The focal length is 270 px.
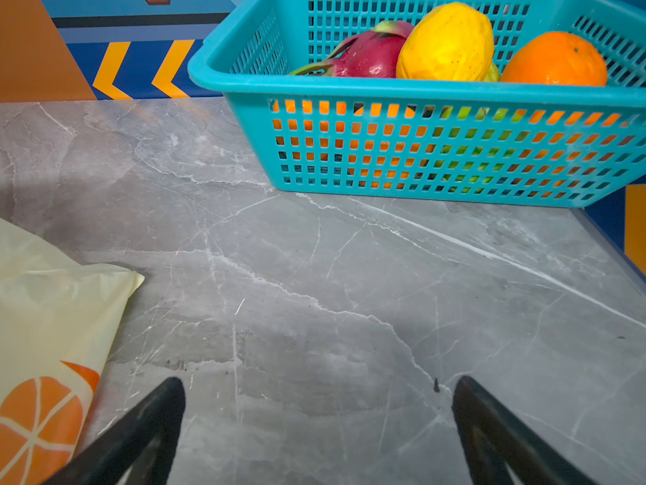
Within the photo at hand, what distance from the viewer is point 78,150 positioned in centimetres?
28.9

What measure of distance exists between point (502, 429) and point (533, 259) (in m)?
0.182

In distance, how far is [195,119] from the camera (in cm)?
32.9

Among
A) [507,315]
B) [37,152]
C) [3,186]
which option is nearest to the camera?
[507,315]

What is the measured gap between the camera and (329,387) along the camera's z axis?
0.512 feet

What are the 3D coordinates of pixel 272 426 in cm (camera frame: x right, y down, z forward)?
(-2.7, 9.0, 14.5)

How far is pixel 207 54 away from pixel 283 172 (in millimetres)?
89

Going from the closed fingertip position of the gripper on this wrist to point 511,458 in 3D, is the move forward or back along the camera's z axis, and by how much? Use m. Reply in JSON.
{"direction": "back", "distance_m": 0.027}

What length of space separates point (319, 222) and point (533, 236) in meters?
0.175

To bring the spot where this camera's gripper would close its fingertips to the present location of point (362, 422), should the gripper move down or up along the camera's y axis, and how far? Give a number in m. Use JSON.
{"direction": "down", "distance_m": 0.041}

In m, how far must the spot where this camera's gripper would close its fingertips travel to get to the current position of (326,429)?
0.065

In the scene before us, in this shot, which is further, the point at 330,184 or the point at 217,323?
the point at 330,184

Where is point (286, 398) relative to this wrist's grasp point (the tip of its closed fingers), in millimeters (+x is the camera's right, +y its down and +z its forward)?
(-18, 33, 57)

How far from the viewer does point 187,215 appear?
0.234 metres

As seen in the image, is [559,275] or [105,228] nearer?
[559,275]

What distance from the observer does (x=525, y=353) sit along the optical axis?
0.554 feet

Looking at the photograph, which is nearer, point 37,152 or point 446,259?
point 446,259

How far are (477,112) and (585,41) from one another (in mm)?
173

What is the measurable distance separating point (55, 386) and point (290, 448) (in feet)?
0.396

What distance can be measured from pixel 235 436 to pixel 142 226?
0.563ft

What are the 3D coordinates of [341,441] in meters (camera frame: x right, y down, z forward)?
(0.009, 0.095, 0.141)

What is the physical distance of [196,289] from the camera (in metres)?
0.191

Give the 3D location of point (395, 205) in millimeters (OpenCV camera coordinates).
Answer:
(64, -32, 243)

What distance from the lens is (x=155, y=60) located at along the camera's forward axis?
36.3cm

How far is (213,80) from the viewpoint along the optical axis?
5.83 inches

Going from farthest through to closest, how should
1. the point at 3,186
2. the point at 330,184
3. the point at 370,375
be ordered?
1. the point at 3,186
2. the point at 330,184
3. the point at 370,375

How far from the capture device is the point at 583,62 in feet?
0.727
